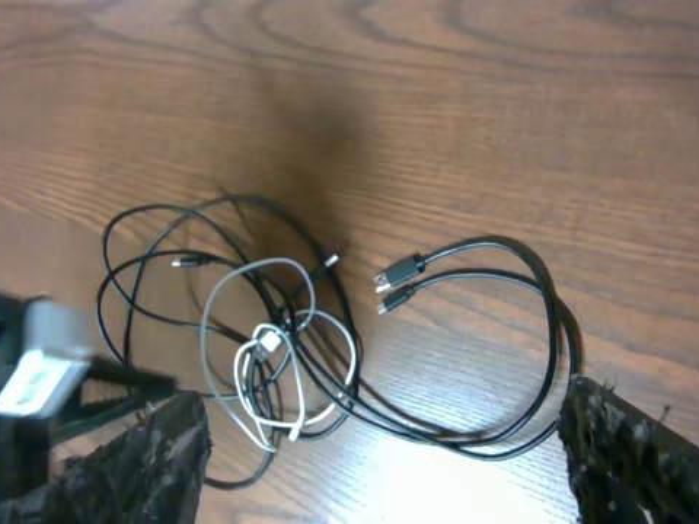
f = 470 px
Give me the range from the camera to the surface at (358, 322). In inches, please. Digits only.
15.2

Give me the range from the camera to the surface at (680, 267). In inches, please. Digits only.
11.1

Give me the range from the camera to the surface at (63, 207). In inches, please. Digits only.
23.5

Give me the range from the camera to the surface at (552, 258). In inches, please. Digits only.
12.5

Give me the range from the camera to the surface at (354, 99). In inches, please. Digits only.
15.9

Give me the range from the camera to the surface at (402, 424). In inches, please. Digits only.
14.3

